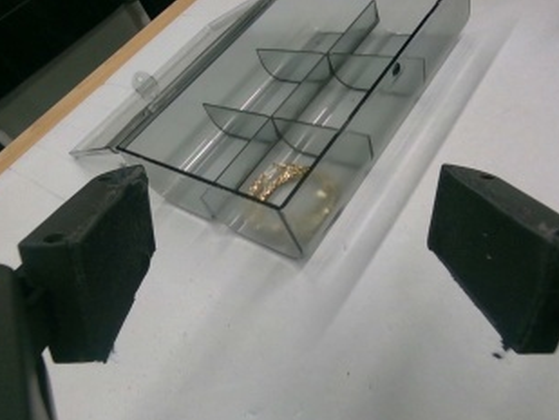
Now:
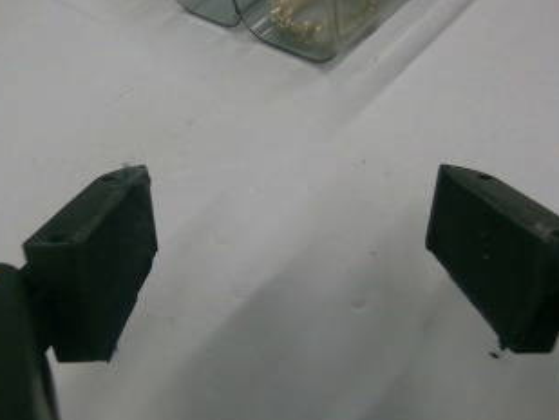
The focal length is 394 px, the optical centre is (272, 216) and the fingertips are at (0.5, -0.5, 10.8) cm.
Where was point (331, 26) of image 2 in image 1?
[298, 222]
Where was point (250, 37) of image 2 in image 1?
[229, 230]
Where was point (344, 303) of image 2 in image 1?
out of view
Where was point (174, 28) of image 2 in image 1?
[161, 220]
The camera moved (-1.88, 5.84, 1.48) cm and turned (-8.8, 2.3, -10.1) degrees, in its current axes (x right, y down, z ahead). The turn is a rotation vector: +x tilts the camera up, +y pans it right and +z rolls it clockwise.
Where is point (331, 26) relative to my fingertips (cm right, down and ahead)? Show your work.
Same point in image 1: (298, 222)
Lens distortion: small
With the camera's turn undone = (298, 222) rotated by (8.8, -2.3, 10.1) degrees = (286, 165)
Shift in y = 165 - 26 = 139 px
Pixels from centre = 165 - 216 = -51 px
Depth = (focal length * move down - pixels from centre * move ahead) / shift = (394 * 5.84 - (-51) * 1.48) / 139 = (2300.96 - (-75.48)) / 139 = 2376.44 / 139 = 17.1 cm
Right of the camera = (x - centre x) * depth / focal length = (331 - 272) * 17.1 / 394 = 2.6 cm
Down from the camera = (y - centre y) * depth / focal length = (26 - 216) * 17.1 / 394 = -8.2 cm
From the fingertips = (right, down, depth) - fingertips = (2.6, -8.2, 17.1) - (0.5, -0.5, 10.8) = (2.1, -7.7, 6.3) cm
Would closing now pinch that exact spot? no
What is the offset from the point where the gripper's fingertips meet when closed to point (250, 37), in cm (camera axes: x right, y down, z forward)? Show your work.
Same point in image 1: (229, 230)
Lens distortion: small
With the camera's turn undone = (229, 230) rotated by (8.8, -2.3, 10.1) degrees = (216, 160)
Shift in y = 160 - 37 = 123 px
Pixels from centre = 160 - 216 = -56 px
Depth = (focal length * move down - pixels from centre * move ahead) / shift = (394 * 5.84 - (-56) * 1.48) / 123 = (2300.96 - (-82.88)) / 123 = 2383.84 / 123 = 19.4 cm
Right of the camera = (x - centre x) * depth / focal length = (250 - 272) * 19.4 / 394 = -1.1 cm
Down from the camera = (y - centre y) * depth / focal length = (37 - 216) * 19.4 / 394 = -8.8 cm
From the fingertips = (right, down, depth) - fingertips = (-1.1, -8.8, 19.4) - (0.5, -0.5, 10.8) = (-1.6, -8.3, 8.6) cm
Would closing now pinch that exact spot? no
